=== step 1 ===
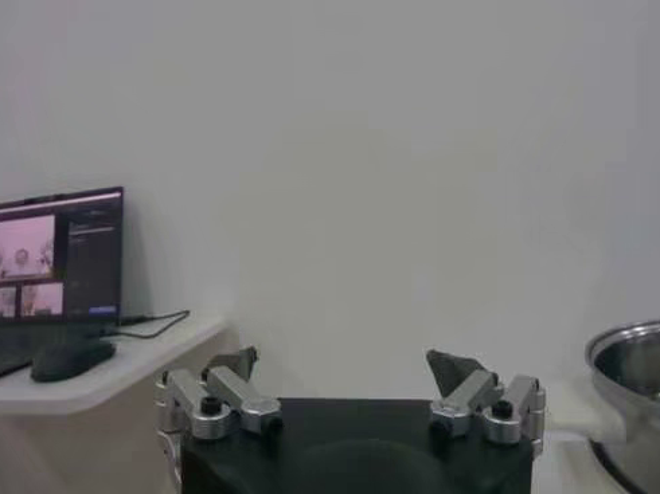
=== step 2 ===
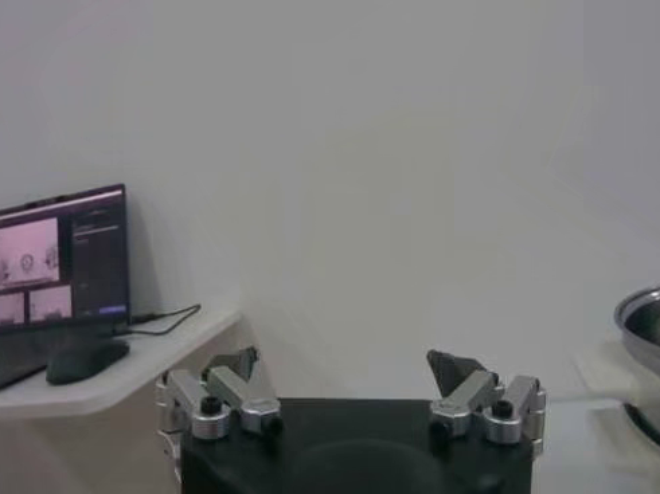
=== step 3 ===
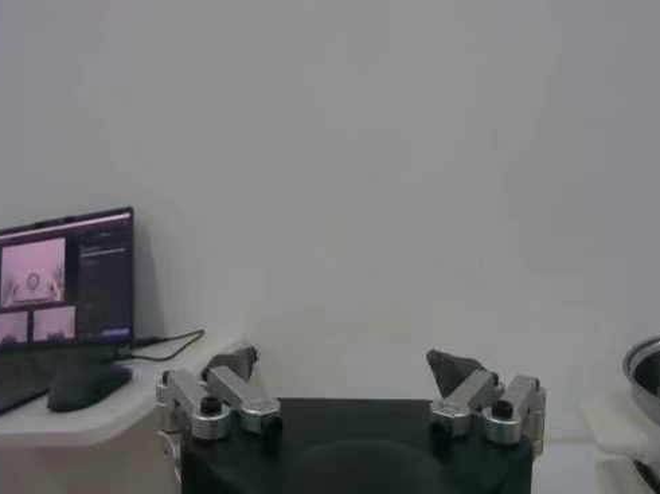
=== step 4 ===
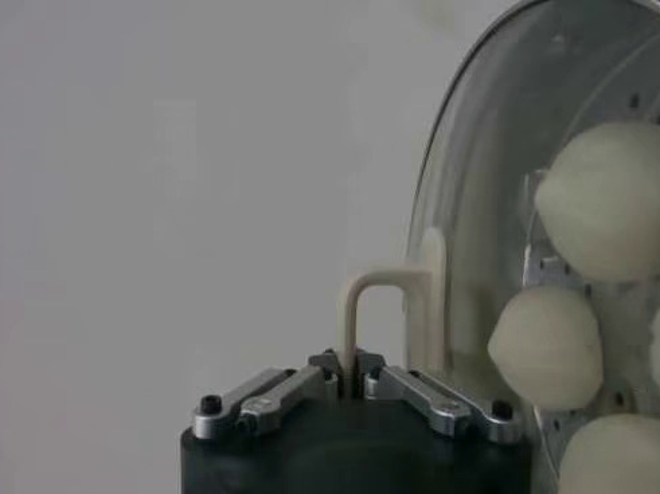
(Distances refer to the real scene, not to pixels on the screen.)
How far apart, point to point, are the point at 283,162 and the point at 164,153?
14.4 centimeters

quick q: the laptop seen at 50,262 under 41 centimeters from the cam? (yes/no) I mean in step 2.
no

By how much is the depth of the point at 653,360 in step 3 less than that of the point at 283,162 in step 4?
14.5 centimeters

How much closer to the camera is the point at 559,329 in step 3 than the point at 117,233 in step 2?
13.9 centimeters

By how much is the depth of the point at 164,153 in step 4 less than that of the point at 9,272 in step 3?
32.2 centimeters

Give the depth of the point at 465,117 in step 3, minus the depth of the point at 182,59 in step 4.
14.0 centimeters

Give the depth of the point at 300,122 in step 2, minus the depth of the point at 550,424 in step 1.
41.2 centimeters

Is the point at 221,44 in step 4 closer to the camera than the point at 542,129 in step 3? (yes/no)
yes

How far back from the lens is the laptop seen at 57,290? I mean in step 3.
81.7 centimeters

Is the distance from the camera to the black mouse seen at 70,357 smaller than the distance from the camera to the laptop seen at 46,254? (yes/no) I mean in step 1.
yes

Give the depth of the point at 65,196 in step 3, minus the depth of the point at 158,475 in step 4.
36.1 centimeters

